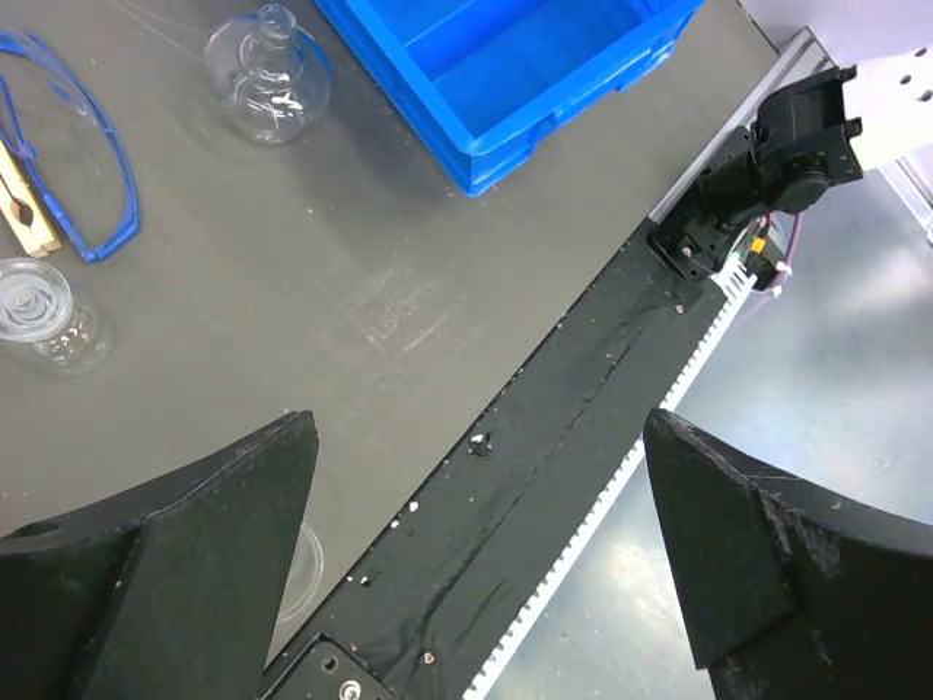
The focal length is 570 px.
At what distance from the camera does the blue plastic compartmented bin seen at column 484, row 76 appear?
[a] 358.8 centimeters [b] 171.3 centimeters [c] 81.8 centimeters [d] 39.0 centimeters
[d]
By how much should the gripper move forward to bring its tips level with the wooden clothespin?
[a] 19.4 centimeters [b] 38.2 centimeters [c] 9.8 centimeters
[a]
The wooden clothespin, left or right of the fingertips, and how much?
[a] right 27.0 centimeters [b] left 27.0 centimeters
[b]
